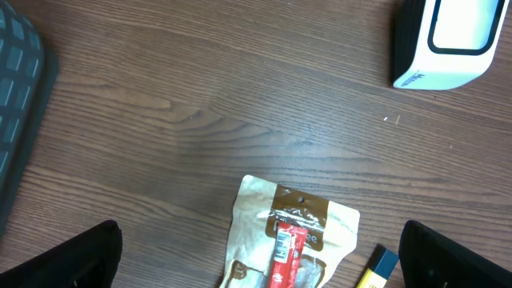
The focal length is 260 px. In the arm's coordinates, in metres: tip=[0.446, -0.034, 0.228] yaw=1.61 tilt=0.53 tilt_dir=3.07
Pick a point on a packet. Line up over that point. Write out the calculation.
Packet: at (270, 204)
Where the gripper would land: (243, 184)
Offset right in the image ≈ 0.034 m
Offset up in the image ≈ -0.024 m
Image right, in the arm's axes = (cos(yaw), sin(yaw)) = (cos(1.61), sin(1.61)) = (-0.039, 0.999)
Image up, in the arm's axes = (-sin(yaw), cos(yaw)) = (-0.999, -0.039)
Move = offset right × image right + offset up × image up = 0.034 × (-0.039, 0.999) + (-0.024) × (-0.999, -0.039) = (0.023, 0.035) m
New position = tip + move = (0.446, -0.034) + (0.023, 0.035) = (0.469, 0.001) m
Length of the move = √(0.023² + 0.035²) = 0.042 m
Lined up before moving (within 0.02 m)? 0.042 ≥ 0.02, so no
